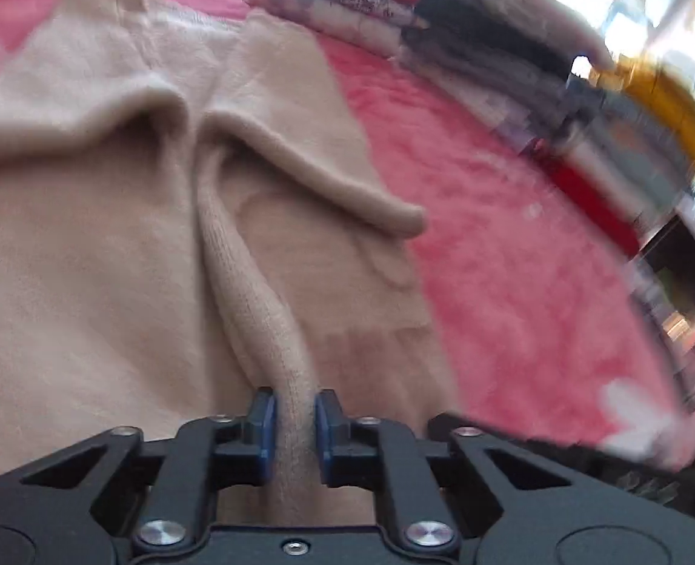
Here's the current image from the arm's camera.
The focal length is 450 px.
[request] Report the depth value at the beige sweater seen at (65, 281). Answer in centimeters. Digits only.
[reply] 13.0
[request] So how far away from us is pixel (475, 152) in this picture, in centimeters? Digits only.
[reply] 41.4
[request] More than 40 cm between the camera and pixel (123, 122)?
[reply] Nope.
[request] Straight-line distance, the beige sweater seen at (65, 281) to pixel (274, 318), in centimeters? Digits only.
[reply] 7.4
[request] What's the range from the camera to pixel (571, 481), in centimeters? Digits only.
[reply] 7.1
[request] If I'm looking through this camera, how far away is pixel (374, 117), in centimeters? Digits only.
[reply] 35.9
